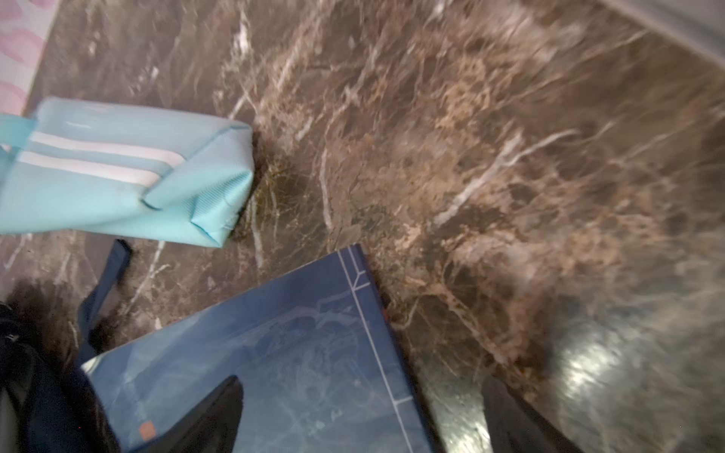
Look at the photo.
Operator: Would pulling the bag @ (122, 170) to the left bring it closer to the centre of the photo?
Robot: no
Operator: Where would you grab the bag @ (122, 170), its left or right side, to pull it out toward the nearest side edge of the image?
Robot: left
